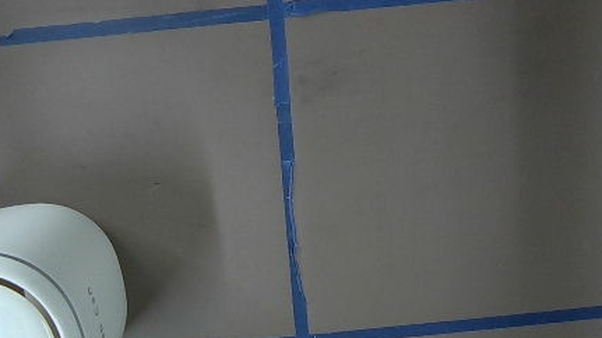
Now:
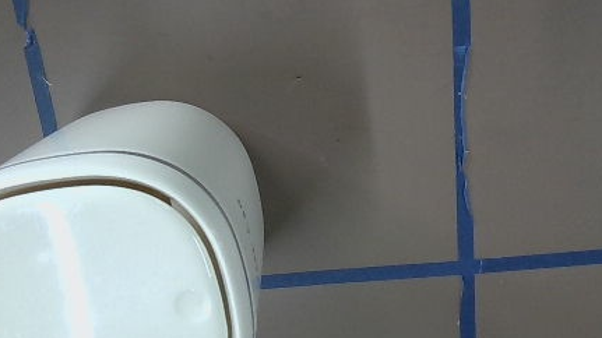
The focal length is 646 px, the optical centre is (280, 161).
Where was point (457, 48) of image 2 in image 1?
[284, 162]
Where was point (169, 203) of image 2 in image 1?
[22, 293]
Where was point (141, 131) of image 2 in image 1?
[10, 233]
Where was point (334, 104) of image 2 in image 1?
[187, 205]
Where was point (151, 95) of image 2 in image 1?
[33, 197]
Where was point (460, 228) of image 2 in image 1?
[295, 308]
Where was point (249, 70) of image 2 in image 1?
[116, 177]
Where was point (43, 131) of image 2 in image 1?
out of view
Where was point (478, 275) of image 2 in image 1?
out of view
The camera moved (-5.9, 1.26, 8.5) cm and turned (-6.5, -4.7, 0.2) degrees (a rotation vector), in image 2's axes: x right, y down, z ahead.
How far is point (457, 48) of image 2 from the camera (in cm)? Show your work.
Same point in image 1: (284, 162)
Lens distortion: small
With the camera's turn undone = (284, 162) rotated by (6.5, 4.7, -0.2) degrees = (337, 88)
Disparity in x = 337 − 457 = -120 px
Pixels from centre = 337 − 280 = 57 px
Depth = (focal length × move right − pixels from centre × move ahead) / disparity = (646 × (-5.9) − 57 × 8.5) / (-120) = (-3811.4 − 484.5) / (-120) = -4295.9 / (-120) = 35.8 cm
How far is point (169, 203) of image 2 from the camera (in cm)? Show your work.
Same point in image 1: (22, 293)
Lens distortion: small
With the camera's turn undone = (22, 293) rotated by (6.5, 4.7, -0.2) degrees = (86, 216)
Disparity in x = 86 − 169 = -83 px
Pixels from centre = 86 − 280 = -194 px
Depth = (focal length × move right − pixels from centre × move ahead) / disparity = (646 × (-5.9) − (-194) × 8.5) / (-83) = (-3811.4 − (-1649)) / (-83) = -2162.4 / (-83) = 26.1 cm
